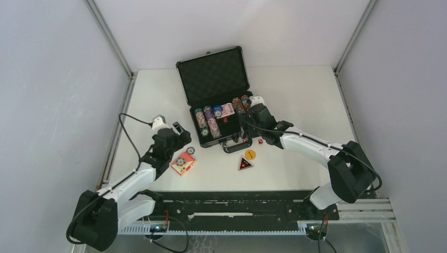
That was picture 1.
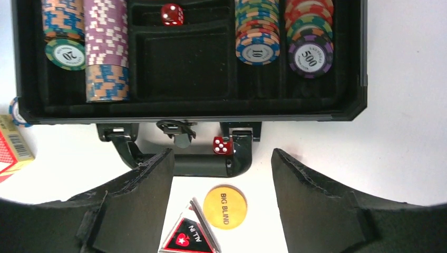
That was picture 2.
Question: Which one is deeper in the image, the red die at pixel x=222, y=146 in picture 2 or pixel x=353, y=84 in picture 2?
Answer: the red die at pixel x=222, y=146 in picture 2

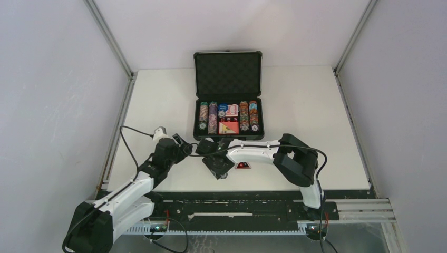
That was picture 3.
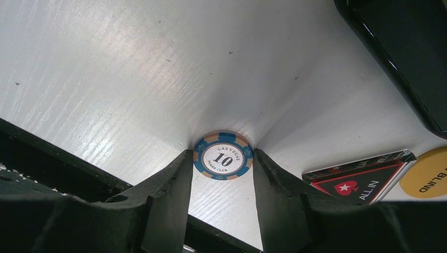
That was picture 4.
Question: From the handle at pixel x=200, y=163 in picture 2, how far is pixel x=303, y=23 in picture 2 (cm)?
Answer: approx. 16.1 cm

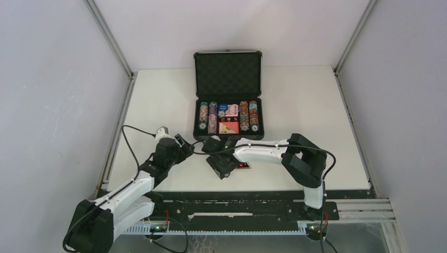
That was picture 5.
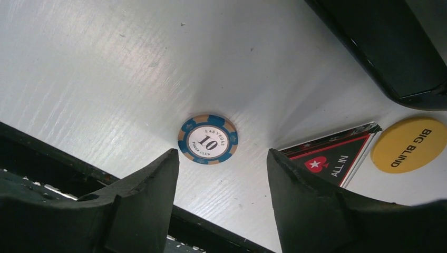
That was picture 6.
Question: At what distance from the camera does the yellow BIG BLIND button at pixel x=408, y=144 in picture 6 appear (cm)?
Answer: approx. 15.3 cm

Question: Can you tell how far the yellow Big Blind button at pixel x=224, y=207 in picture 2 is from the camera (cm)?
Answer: approx. 24.6 cm

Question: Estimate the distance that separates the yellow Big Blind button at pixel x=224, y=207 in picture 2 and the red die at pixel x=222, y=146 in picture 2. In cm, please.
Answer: approx. 7.0 cm

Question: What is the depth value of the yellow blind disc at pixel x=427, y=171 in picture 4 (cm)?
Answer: approx. 15.4 cm

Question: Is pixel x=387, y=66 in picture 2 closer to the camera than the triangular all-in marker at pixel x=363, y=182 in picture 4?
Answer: no

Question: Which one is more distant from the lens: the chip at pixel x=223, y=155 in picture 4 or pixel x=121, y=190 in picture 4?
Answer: pixel x=121, y=190 in picture 4

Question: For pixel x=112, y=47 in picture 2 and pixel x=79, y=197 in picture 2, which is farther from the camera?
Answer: pixel x=112, y=47 in picture 2

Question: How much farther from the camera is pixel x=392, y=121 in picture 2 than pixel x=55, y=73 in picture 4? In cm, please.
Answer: 10.1 cm

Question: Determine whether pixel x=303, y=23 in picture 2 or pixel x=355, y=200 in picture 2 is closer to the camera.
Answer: pixel x=355, y=200 in picture 2

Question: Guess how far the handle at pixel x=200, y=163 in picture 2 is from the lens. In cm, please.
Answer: approx. 23.0 cm

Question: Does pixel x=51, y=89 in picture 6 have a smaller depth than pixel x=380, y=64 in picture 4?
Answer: no

